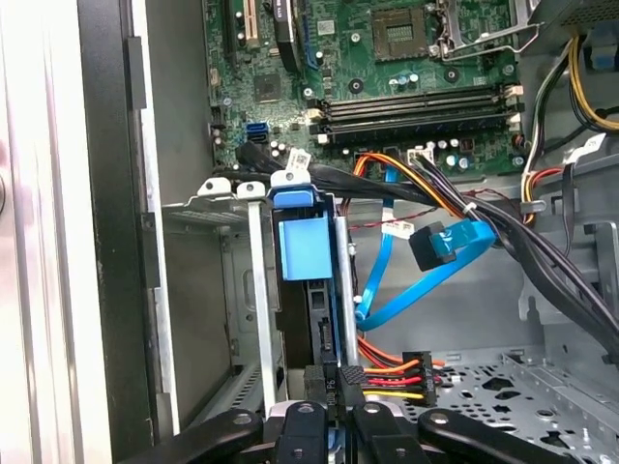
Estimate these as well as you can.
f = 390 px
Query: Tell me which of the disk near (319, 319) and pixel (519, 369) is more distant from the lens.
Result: Pixel (519, 369).
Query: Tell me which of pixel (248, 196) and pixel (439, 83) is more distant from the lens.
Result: Pixel (439, 83).
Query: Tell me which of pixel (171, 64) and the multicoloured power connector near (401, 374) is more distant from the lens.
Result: Pixel (171, 64).
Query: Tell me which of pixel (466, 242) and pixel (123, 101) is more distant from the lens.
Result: Pixel (466, 242).
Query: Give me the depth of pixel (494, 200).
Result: Its depth is about 0.302 m.
